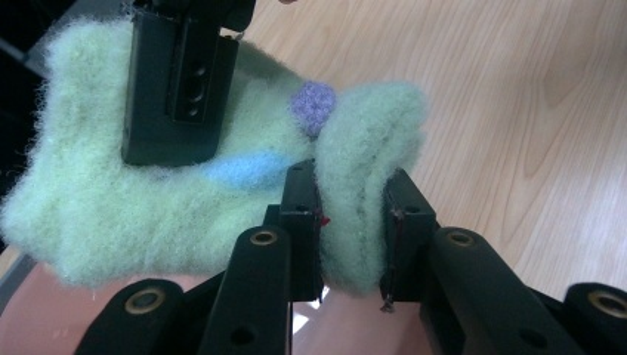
What's the depth to the small purple bobble near [314, 105]?

The estimated depth of the small purple bobble near [314, 105] from the camera is 10.9 centimetres.

Quick one: depth of point [623, 130]?

In camera coordinates, point [623, 130] has a depth of 20.3 centimetres.

What is the Euclidean distance between point [184, 59] and the small purple bobble near [314, 105]?

The Euclidean distance from point [184, 59] to the small purple bobble near [314, 105] measures 4.2 centimetres.

Say how far point [27, 309] is from point [439, 256].

Between point [27, 309] and point [439, 256], the distance is 28.7 centimetres.

Can you tell me which is farther away, point [184, 59] or point [348, 318]?

Between point [184, 59] and point [348, 318], the more distant from the lens is point [348, 318].

